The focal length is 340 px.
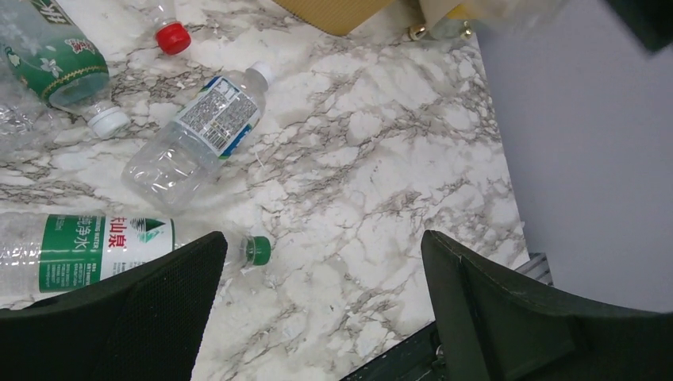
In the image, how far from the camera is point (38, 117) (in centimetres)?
31.0

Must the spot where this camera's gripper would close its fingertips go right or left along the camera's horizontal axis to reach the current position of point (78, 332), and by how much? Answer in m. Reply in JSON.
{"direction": "left", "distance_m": 0.042}

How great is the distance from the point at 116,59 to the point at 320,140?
251 millimetres

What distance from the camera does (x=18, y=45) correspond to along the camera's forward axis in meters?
0.27

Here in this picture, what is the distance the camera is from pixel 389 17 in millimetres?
600

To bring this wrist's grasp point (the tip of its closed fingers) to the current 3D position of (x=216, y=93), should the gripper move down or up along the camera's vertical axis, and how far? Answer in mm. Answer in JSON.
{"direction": "up", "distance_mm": 120}

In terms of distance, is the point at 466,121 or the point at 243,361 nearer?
the point at 243,361

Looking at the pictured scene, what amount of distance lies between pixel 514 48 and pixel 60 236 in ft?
2.74

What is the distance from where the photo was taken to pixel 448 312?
0.387 feet

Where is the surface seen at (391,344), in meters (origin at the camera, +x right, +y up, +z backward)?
(0.077, -0.221, -0.505)

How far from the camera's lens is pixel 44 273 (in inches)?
10.01

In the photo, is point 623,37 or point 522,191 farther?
point 522,191

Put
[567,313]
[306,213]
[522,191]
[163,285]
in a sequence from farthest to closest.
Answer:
[522,191] > [306,213] > [163,285] > [567,313]

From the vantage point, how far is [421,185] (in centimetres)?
59.0

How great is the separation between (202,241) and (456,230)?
567mm

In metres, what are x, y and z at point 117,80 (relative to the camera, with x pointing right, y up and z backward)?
(-0.228, 0.117, -0.349)

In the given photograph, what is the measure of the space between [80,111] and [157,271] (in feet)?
1.00

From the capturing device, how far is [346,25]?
0.50 meters

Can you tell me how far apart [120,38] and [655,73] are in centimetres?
78.6

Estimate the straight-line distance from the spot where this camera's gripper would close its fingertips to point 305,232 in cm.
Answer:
30.5

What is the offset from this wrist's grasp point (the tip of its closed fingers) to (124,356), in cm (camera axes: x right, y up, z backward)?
(-4.2, -1.8, 7.2)

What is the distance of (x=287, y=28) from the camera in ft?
1.56

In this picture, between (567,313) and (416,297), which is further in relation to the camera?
(416,297)

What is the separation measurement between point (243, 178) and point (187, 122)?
10.6 centimetres

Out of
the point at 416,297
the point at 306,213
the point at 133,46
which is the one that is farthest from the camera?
the point at 416,297

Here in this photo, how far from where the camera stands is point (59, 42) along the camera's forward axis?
0.895 feet

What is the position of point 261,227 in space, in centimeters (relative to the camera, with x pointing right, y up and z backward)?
(-9.4, -3.9, -41.7)
